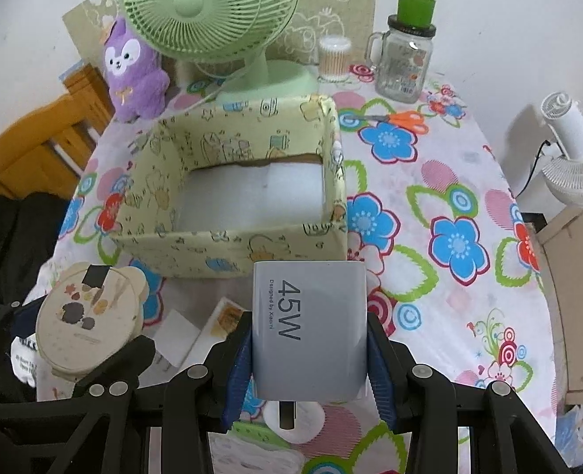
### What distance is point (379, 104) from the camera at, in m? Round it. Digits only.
0.38

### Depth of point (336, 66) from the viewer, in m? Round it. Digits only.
0.39

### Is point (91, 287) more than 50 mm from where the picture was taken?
Yes.

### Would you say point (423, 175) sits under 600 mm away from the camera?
Yes.

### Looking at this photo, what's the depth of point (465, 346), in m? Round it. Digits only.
0.22

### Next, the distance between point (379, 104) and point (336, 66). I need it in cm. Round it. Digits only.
10

